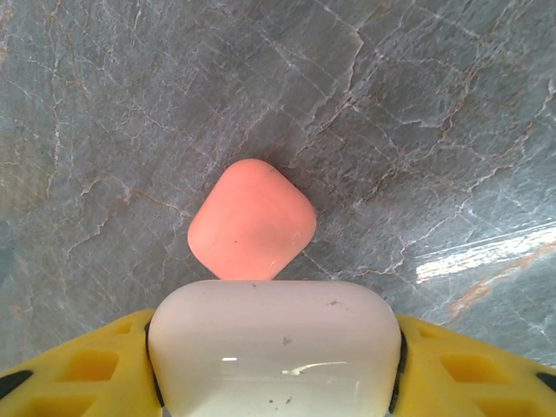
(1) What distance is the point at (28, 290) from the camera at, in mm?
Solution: 284 millimeters
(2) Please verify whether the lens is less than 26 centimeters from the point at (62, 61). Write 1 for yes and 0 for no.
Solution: 1
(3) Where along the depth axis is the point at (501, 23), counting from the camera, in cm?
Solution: 9.6 centimeters
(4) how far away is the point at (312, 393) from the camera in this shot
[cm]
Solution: 7.1 centimeters
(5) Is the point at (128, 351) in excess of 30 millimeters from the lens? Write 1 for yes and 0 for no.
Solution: 1
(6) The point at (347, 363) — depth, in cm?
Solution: 6.9 centimeters
